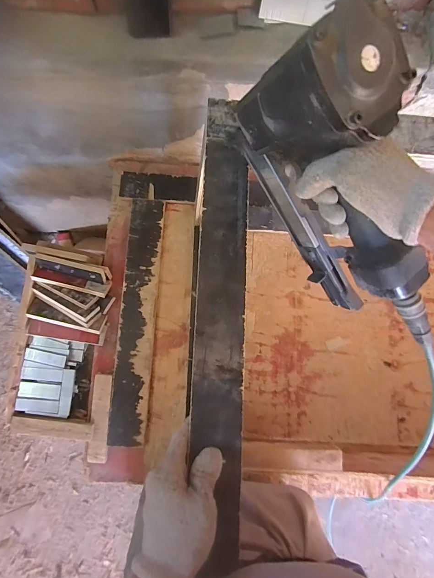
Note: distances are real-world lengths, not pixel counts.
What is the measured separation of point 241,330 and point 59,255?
54.7 centimetres

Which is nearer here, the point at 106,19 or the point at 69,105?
the point at 106,19

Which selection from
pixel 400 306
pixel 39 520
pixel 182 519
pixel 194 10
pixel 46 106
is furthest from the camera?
pixel 39 520

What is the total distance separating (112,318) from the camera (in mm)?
795

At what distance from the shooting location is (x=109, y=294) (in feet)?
2.598

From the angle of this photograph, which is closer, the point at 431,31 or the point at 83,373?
the point at 431,31

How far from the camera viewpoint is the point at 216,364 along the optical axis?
0.391 m

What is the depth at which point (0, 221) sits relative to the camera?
1010mm

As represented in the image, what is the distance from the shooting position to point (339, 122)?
230 mm

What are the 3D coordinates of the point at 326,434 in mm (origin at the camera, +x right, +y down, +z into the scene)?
(260, 348, 814)

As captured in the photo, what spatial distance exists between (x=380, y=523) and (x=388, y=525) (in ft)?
0.096

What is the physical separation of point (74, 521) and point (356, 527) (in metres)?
1.143

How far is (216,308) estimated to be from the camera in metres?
0.398

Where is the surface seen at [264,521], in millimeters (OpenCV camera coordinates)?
(63, 317, 465)

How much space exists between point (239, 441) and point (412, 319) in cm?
23.6

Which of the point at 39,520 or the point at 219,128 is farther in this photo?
the point at 39,520

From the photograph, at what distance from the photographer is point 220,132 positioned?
0.436 metres

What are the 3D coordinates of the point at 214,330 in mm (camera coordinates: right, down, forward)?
(-4, 49, 395)

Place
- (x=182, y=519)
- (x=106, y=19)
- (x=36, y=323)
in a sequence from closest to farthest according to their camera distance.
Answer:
(x=182, y=519), (x=106, y=19), (x=36, y=323)

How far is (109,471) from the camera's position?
0.748m

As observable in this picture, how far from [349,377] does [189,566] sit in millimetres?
618

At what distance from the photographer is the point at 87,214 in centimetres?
121.5

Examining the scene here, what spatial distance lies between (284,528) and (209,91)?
71.5 cm
